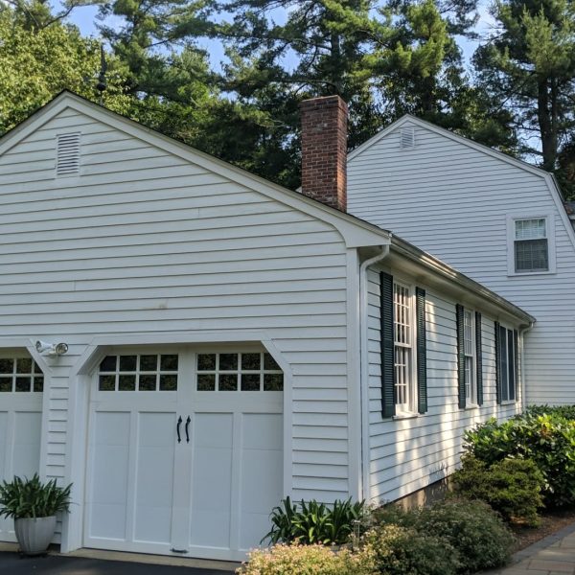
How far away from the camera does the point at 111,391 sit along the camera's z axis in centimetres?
842

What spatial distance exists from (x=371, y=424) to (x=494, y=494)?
8.39 ft

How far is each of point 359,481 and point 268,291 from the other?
2.22 meters

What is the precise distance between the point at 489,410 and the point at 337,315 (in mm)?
7018

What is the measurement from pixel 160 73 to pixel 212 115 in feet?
12.3

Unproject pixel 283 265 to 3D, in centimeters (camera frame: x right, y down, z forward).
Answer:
(-5, -24, 757)

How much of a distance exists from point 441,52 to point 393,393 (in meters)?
22.5

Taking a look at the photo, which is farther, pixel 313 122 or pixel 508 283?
pixel 508 283

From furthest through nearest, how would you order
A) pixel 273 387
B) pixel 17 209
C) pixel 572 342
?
1. pixel 572 342
2. pixel 17 209
3. pixel 273 387

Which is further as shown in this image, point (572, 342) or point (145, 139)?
point (572, 342)

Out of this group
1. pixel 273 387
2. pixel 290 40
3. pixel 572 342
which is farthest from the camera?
pixel 290 40

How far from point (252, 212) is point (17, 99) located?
17445 millimetres

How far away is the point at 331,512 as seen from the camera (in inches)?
262

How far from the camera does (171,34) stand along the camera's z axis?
1243 inches

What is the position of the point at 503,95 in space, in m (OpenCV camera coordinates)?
(9.21, -8.19, 29.38)

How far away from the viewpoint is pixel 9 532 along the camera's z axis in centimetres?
853

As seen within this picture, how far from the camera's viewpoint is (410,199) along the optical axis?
17609mm

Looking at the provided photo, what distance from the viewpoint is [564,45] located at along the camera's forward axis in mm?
27547

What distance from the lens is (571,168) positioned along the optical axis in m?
28.9

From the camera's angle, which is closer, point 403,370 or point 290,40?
point 403,370

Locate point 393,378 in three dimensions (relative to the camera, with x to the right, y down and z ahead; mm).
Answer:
(1232, 1054, 8023)

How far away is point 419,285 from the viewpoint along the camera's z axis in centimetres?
926

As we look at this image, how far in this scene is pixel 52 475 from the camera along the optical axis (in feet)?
27.0
